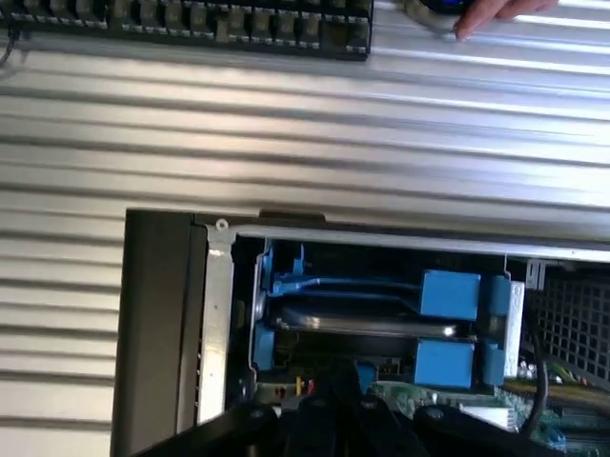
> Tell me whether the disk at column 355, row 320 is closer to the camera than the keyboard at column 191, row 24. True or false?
true
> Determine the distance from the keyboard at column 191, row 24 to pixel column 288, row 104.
Straight-line distance, the keyboard at column 191, row 24 to pixel column 288, row 104: 9.7 centimetres.
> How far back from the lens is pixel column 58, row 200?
Pixel column 58, row 200 has a depth from the camera of 32.2 centimetres.
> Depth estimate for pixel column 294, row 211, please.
Along the camera's viewing axis, pixel column 294, row 211 is 33.0 centimetres out.
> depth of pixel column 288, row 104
The distance between the camera and pixel column 288, row 104 comes out to 32.8 centimetres.
